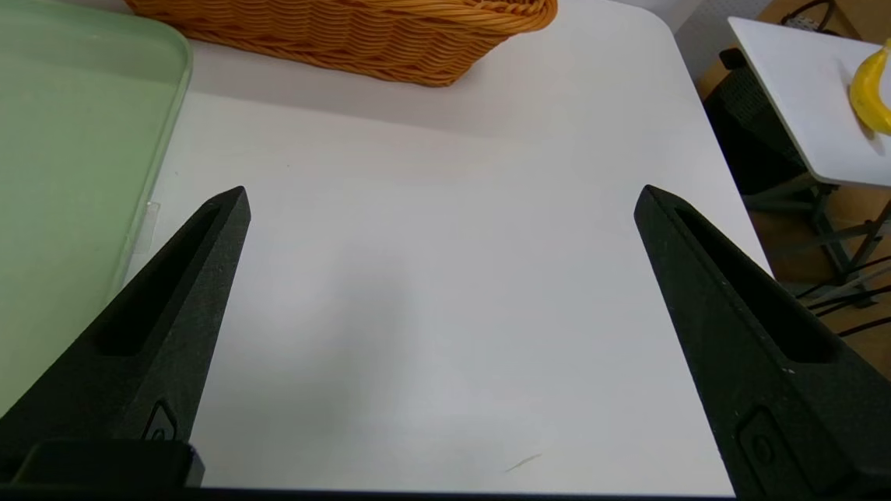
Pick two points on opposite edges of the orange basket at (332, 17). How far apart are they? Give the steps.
True span ≈ 25.7 cm
Edge pixels: (137, 13), (555, 13)
Span in the image = 555 - 137 = 418 px
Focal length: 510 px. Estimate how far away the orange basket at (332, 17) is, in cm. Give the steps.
Distance from the camera = focal length · true span / span in the image = 510 · 25.7 / 418 = 31.4 cm
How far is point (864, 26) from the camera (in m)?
2.397
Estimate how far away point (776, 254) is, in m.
1.500
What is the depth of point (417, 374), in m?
0.253
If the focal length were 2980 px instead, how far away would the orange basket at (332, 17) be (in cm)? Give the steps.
Distance from the camera = focal length · true span / span in the image = 2980 · 25.7 / 418 = 183.2 cm
